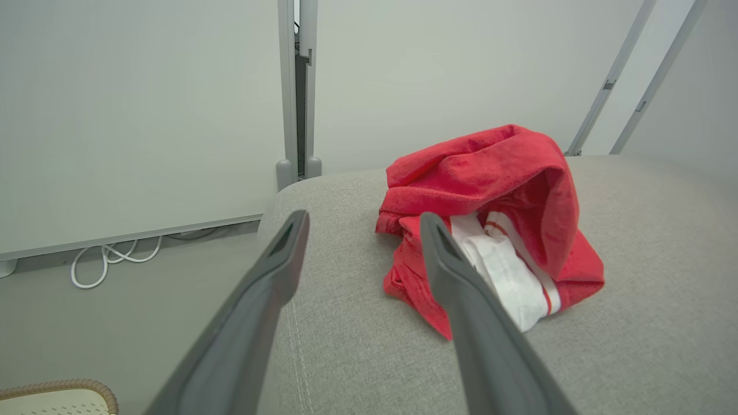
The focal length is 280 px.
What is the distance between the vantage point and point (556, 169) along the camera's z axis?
0.611ft

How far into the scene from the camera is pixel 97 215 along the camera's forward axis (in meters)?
0.619

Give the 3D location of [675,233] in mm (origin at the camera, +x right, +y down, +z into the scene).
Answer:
(451, 43, 387)

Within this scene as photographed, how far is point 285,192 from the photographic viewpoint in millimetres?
440

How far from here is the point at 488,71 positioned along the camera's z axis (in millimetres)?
789

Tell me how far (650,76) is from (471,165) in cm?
111.8

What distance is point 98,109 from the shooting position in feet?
1.689

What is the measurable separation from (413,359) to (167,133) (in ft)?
2.116

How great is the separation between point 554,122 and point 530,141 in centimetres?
102.8

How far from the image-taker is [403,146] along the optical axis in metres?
0.839

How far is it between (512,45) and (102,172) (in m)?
1.050

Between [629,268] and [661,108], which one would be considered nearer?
[629,268]

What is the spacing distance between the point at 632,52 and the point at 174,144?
139.5cm

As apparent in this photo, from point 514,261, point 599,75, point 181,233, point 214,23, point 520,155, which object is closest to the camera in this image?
point 520,155

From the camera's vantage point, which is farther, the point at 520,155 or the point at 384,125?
the point at 384,125

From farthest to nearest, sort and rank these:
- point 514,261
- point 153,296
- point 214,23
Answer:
point 153,296
point 214,23
point 514,261

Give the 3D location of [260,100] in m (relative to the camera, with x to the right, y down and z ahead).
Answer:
(-0.235, -0.230, 0.622)

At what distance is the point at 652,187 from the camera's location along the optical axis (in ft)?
1.719

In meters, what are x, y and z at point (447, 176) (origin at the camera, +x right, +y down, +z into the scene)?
(0.068, -0.024, 0.238)

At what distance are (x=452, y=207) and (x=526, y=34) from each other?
80.6 centimetres

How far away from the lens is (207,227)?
0.747m

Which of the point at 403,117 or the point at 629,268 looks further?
the point at 403,117

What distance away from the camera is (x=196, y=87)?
0.559 m
